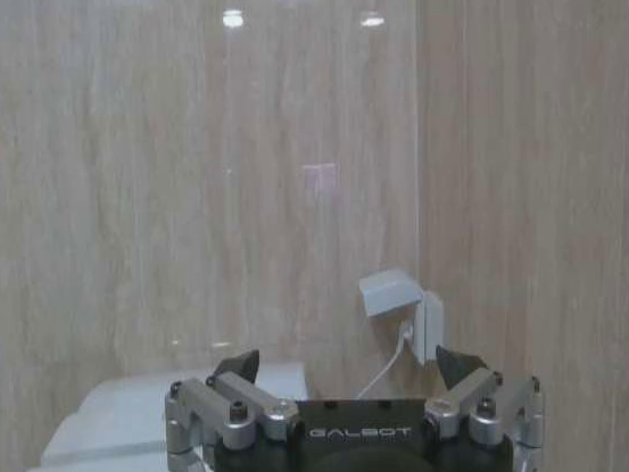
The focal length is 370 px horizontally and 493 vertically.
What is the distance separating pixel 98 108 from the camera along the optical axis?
80.7 centimetres

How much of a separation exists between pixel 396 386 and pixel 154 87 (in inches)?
28.67

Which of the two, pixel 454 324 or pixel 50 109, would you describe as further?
pixel 50 109

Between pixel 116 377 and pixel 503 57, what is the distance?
872 mm

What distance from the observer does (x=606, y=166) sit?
336 mm

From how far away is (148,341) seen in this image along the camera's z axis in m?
0.81

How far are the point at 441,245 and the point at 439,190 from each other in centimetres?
8.8

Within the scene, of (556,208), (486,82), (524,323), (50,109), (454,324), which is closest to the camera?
(556,208)

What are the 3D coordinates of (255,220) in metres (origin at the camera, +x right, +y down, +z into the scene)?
(-0.129, -0.026, 0.823)

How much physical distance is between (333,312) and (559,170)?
1.707 feet

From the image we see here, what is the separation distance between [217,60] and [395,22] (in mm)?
401

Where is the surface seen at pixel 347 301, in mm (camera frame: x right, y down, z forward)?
(75, 112, 830)

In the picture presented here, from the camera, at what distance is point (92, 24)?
80.7 cm

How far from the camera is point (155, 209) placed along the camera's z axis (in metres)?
0.81

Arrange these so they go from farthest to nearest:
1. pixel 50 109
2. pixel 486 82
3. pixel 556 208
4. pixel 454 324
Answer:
pixel 50 109 → pixel 454 324 → pixel 486 82 → pixel 556 208

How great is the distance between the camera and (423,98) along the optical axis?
0.83 meters

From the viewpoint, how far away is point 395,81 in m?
0.83

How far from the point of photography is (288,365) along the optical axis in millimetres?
774

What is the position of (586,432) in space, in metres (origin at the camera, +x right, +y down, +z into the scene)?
(0.282, 0.153, 0.360)

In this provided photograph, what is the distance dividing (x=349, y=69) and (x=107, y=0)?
1.723ft

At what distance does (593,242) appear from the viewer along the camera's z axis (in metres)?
0.35

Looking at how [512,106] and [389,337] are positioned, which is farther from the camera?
[389,337]
